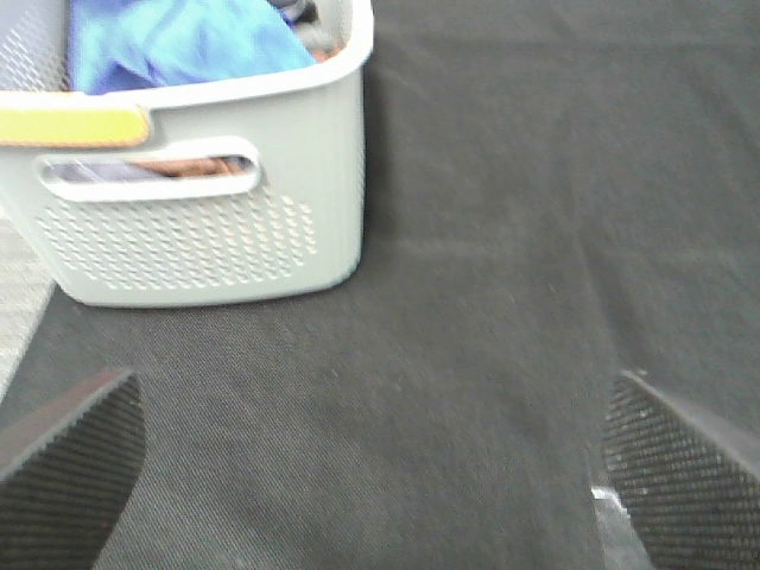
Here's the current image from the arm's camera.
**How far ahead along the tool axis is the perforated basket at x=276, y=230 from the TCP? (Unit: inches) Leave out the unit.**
10.6

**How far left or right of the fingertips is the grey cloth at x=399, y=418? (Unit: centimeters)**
right by 1.8

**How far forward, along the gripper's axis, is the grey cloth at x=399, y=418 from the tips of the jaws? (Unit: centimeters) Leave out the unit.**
22.3

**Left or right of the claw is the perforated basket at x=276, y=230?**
left

